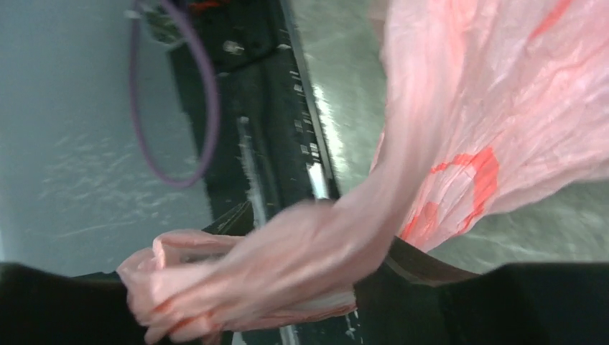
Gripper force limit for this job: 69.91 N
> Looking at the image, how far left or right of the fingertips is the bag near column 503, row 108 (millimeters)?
right 125
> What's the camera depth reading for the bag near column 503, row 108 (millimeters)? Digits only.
191
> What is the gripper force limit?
The gripper force limit is 69.91 N.
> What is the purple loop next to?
The black strip with metal parts
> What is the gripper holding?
It appears to be holding a twisted part of a pink plastic bag.
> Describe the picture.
A close-up wrist-camera view shows a pale pink plastic bag with red markings stretched across the scene, with dark gripper parts at the bottom edge and a grey surface, a black strip and a purple loop behind.
